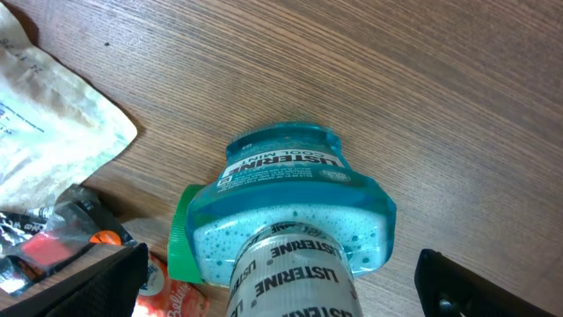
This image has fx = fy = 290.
### What's the hand-relative offset to the white pouch? Reply in plain English.
Relative to the gripper's fingertips, the white pouch is positioned 14.9cm to the left, 0.5cm up and 11.5cm forward.

